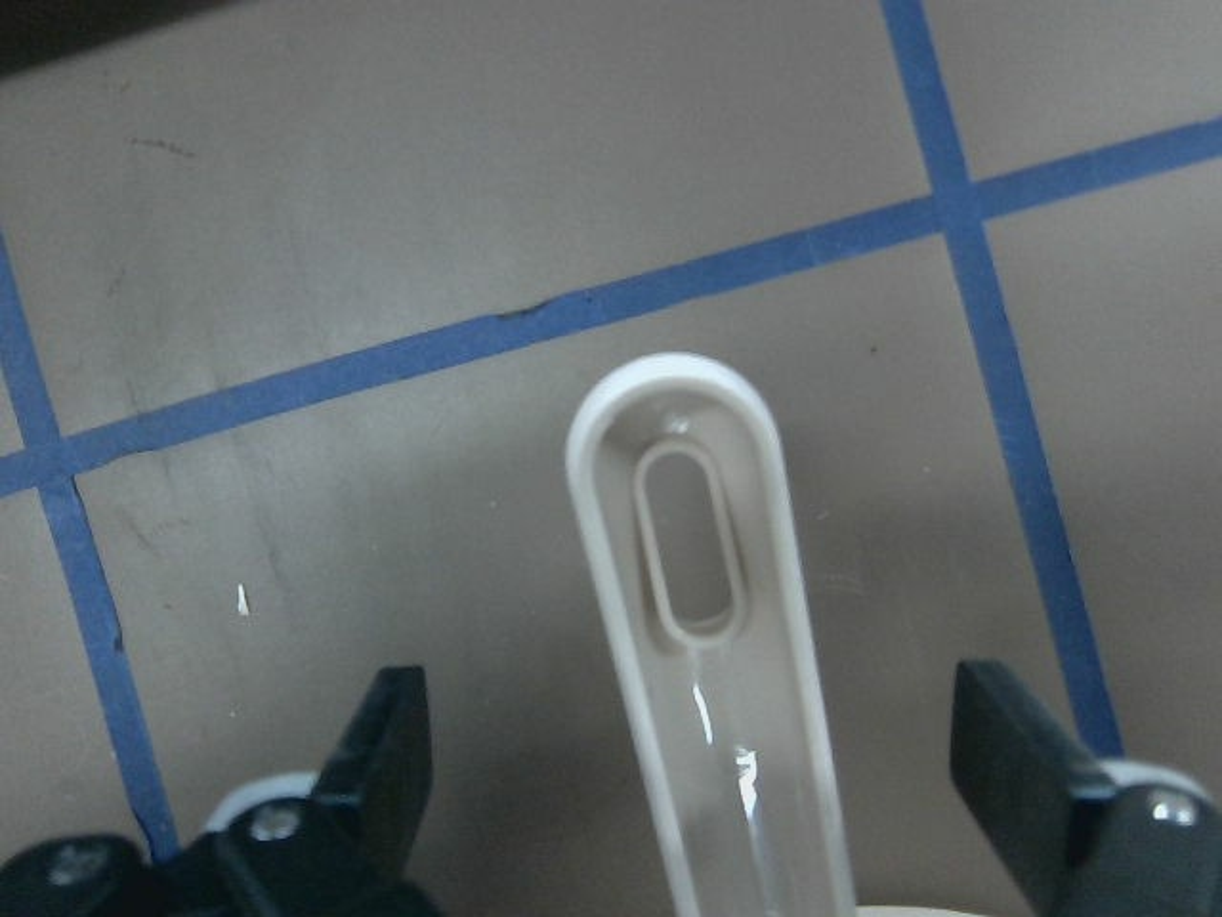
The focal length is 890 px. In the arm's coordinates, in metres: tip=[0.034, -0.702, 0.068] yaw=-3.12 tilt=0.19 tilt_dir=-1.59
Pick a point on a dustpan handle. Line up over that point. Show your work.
Dustpan handle: pixel (697, 575)
Where the gripper would land: (676, 605)
Offset right in the picture ≈ 0.005 m
Offset up in the picture ≈ 0.008 m
Picture right, in the arm's axes = (cos(yaw), sin(yaw)) = (cos(-3.12), sin(-3.12)) = (-1.000, -0.022)
Picture up, in the arm's axes = (-sin(yaw), cos(yaw)) = (0.022, -1.000)
Move = offset right × picture right + offset up × picture up = 0.005 × (-1.000, -0.022) + 0.008 × (0.022, -1.000) = (-0.005, -0.008) m
Goal = tip + move = (0.034, -0.702) + (-0.005, -0.008) = (0.029, -0.710) m
Length of the move = √((-0.005)² + (-0.008)²) = 0.009 m
Already lined up (within 0.02 m)? 0.009 < 0.02, so yes
